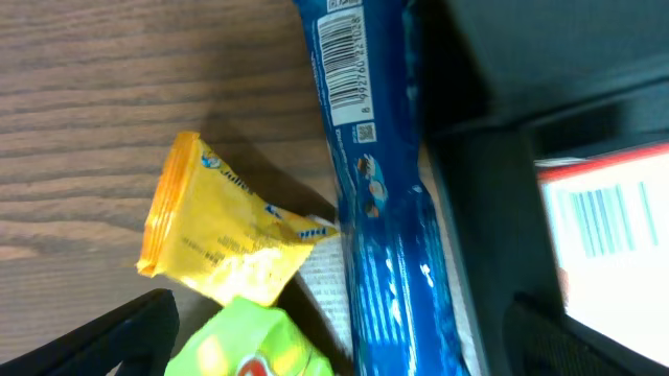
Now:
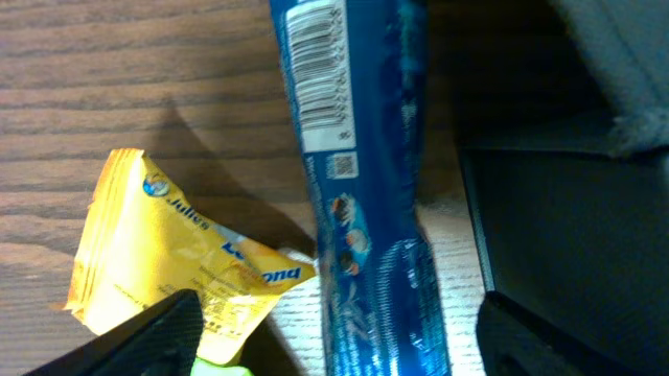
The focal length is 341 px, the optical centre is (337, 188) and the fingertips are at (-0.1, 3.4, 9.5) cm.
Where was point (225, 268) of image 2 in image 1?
[268, 225]
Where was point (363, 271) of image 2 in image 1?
[382, 214]
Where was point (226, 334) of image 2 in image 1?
[270, 279]
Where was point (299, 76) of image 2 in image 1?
[328, 68]
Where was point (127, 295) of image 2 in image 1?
[192, 246]
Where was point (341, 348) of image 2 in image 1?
[365, 278]
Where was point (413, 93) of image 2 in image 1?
[414, 78]
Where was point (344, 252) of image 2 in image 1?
[367, 199]
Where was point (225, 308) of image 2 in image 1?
[269, 257]
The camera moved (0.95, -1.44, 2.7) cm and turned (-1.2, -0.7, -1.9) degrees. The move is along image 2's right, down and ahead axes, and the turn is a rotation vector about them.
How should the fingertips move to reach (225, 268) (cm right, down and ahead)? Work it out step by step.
In image 1: (268, 225)
Lens distortion: small
Without the rotation = (268, 225) rotated by (1.2, 0.7, 1.9) degrees = (271, 215)
Disparity in y = 215 - 268 = -53 px
Pixels from centre = 215 - 188 = 27 px
Depth = (focal length * move down - pixels from centre * move ahead) / disparity = (341 * (-1.44) - 27 * 2.7) / (-53) = (-491.04 - 72.9) / (-53) = -563.94 / (-53) = 10.6 cm
Right of the camera = (x - centre x) * depth / focal length = (225 - 337) * 10.6 / 341 = -3.5 cm
Down from the camera = (y - centre y) * depth / focal length = (268 - 188) * 10.6 / 341 = 2.5 cm
From the fingertips = (right, down, depth) - fingertips = (-3.5, 2.5, 10.6) - (-0.1, 3.4, 9.5) = (-3.4, -0.9, 1.1) cm
Would closing now pinch that exact spot? maybe
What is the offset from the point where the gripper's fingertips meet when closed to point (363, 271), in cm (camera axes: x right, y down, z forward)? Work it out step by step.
In image 1: (382, 214)
Lens distortion: small
Without the rotation = (382, 214) rotated by (1.2, 0.7, 1.9) degrees = (385, 208)
Disparity in y = 208 - 271 = -63 px
Pixels from centre = 208 - 188 = 20 px
Depth = (focal length * move down - pixels from centre * move ahead) / disparity = (341 * (-1.44) - 20 * 2.7) / (-63) = (-491.04 - 54) / (-63) = -545.04 / (-63) = 8.7 cm
Right of the camera = (x - centre x) * depth / focal length = (363 - 337) * 8.7 / 341 = 0.7 cm
Down from the camera = (y - centre y) * depth / focal length = (271 - 188) * 8.7 / 341 = 2.1 cm
From the fingertips = (right, down, depth) - fingertips = (0.7, 2.1, 8.7) - (-0.1, 3.4, 9.5) = (0.8, -1.3, -0.8) cm
Would closing now pinch that exact spot? maybe
